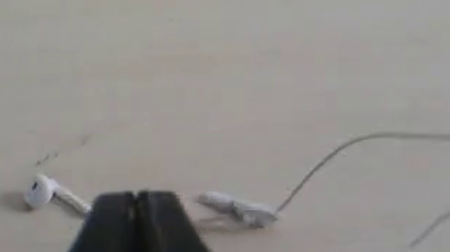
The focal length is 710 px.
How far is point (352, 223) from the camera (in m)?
0.336
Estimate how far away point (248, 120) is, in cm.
39.8
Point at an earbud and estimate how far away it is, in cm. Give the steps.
Pixel: (250, 213)
Opposite edges: (196, 199), (274, 220)
Span in the image = √((274 - 196)² + (220 - 199)²) = 81 px
Real span ≈ 3.9 cm
Distance from the camera = focal length · real span / span in the image = 710 · 3.9 / 81 = 34.2 cm
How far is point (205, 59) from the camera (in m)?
0.447
